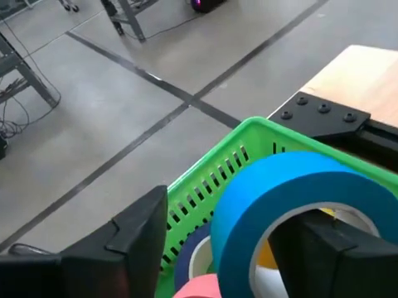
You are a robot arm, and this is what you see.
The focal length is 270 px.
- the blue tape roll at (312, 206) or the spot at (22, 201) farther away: The spot at (22, 201).
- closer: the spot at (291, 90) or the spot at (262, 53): The spot at (291, 90).
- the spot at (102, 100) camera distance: 2.31 m.
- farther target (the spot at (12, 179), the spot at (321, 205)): The spot at (12, 179).
